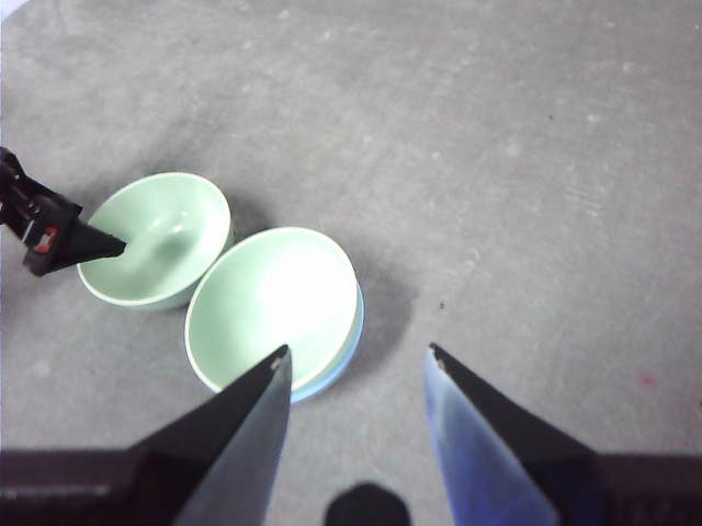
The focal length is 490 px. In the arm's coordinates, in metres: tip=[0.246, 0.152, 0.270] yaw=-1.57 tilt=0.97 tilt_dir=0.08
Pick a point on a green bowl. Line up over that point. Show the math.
Green bowl: at (171, 218)
Spot straight below the gripper: (394, 504)
Gap right in the picture ≈ -0.209 m
Gap up in the picture ≈ 0.252 m
Picture right, in the arm's axes = (cos(yaw), sin(yaw)) = (cos(-1.57), sin(-1.57)) = (0.001, -1.000)
Picture up, in the arm's axes = (-sin(yaw), cos(yaw)) = (1.000, 0.001)
Move = gap right * picture right + gap up * picture up = -0.209 * (0.001, -1.000) + 0.252 * (1.000, 0.001) = (0.252, 0.209) m
Target = tip + move = (0.246, 0.152) + (0.252, 0.209) = (0.498, 0.361) m
Length of the move = sqrt(0.252^2 + 0.209^2) = 0.327 m
Lined up before moving (within 0.02 m)? 0.327 >= 0.02, so no
